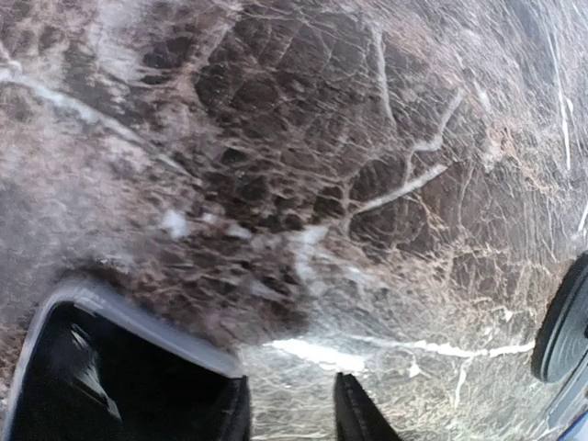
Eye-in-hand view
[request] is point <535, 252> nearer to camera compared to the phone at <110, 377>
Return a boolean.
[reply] false
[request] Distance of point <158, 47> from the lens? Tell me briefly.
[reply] Estimated at 7.8 cm.
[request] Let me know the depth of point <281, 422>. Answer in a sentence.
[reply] I'd say 11.7 cm.
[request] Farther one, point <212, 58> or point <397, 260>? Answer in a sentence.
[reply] Point <397, 260> is further.
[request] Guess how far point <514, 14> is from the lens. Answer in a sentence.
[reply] It's 11.0 cm away.
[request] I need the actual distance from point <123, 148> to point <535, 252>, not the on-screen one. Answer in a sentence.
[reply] They're about 20.5 cm apart.
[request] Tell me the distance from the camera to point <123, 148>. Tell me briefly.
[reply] 8.2 cm.
